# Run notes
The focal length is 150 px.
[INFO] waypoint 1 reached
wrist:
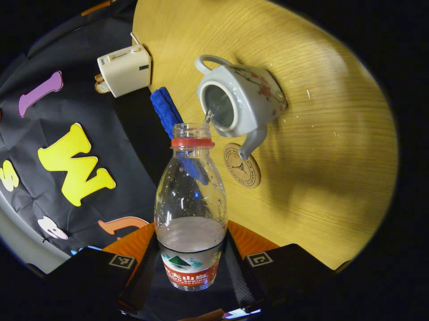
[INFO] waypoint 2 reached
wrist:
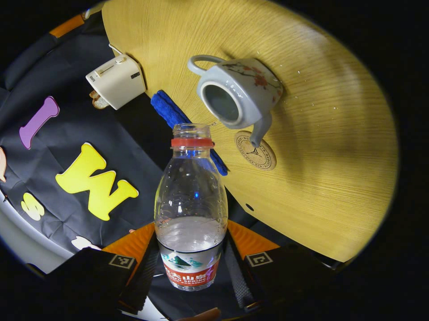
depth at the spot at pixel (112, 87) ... 28.4 cm
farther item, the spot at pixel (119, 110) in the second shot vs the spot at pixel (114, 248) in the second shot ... the spot at pixel (119, 110) in the second shot
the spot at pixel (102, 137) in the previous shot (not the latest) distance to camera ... 47.2 cm
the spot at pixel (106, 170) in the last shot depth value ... 51.5 cm
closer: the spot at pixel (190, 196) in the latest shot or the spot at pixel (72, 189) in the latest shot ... the spot at pixel (190, 196) in the latest shot
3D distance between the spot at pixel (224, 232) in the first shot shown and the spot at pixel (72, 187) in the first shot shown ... 74.6 cm
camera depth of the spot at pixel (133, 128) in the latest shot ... 54.0 cm
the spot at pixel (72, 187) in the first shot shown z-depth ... 41.1 cm
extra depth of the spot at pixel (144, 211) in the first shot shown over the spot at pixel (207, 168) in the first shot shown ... 48.8 cm
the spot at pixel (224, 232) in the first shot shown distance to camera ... 10.3 cm
